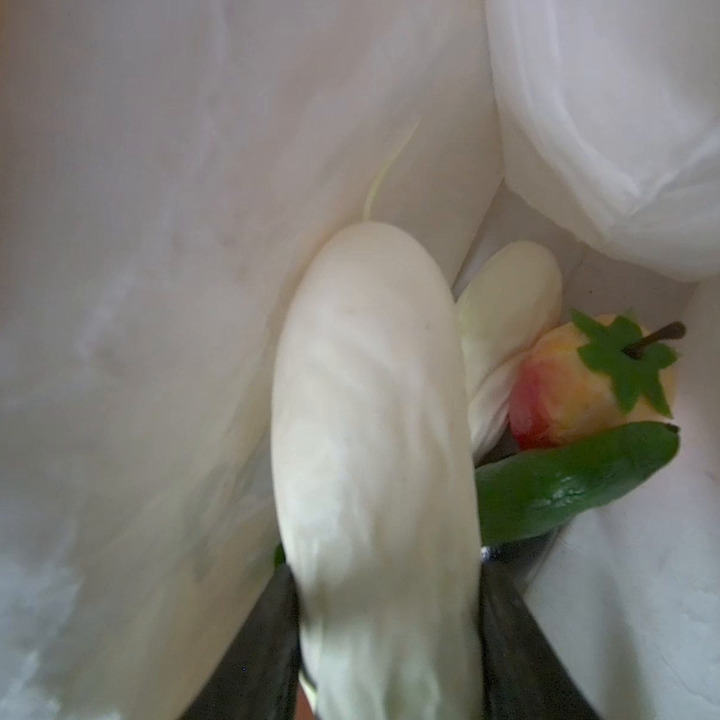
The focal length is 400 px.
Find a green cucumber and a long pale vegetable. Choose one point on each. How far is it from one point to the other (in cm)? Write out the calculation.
Green cucumber: at (576, 480), depth: about 12.8 cm
Long pale vegetable: at (371, 437), depth: about 7.4 cm
Offset across the image: about 6.7 cm
Depth offset = 12.8 - 7.4 = 5.4 cm
Total distance = sqrt(offset across the image^2 + depth offset^2) = sqrt(6.7^2 + 5.4^2) = 8.6 cm
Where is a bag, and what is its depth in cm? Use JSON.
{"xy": [128, 249], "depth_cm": 5.1}
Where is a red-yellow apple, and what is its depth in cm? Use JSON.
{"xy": [594, 386], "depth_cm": 13.2}
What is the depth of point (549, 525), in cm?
13.8
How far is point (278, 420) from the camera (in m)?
0.081
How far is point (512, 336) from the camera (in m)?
0.163
